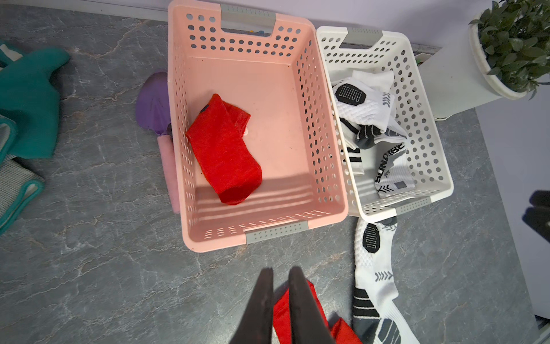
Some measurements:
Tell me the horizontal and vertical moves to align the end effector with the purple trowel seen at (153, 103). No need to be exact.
The gripper is lined up with the purple trowel seen at (153, 103) once it moves 18 cm to the left and 4 cm up.
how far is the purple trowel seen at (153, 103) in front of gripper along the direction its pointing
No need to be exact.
Along the tool axis, the purple trowel seen at (153, 103) sits beyond the tool tip by 22 cm.
